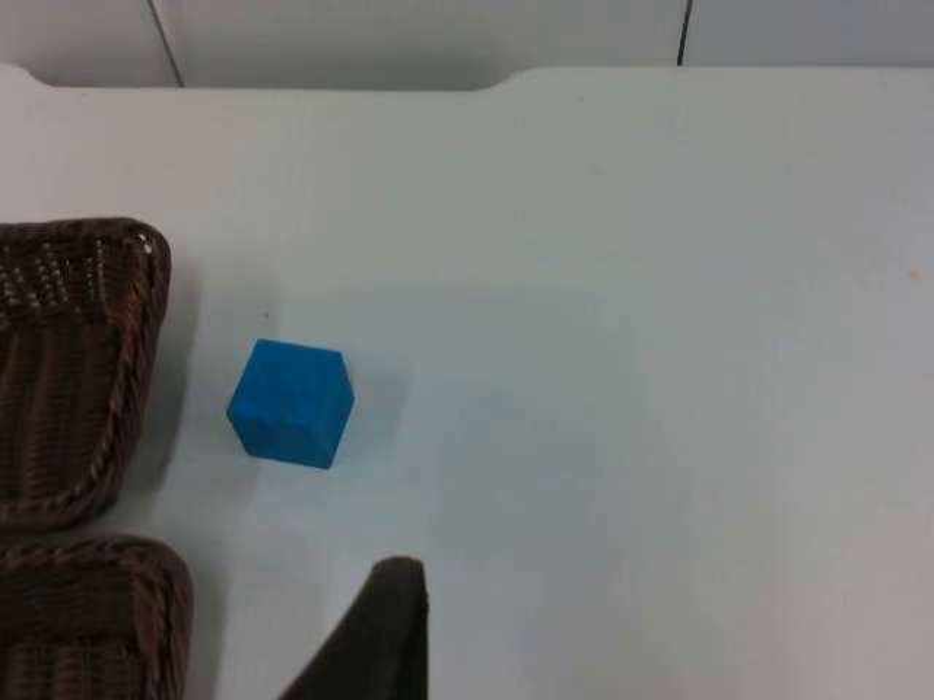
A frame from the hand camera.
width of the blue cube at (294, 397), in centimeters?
6.7 centimeters
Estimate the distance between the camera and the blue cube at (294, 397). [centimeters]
46.9 centimeters
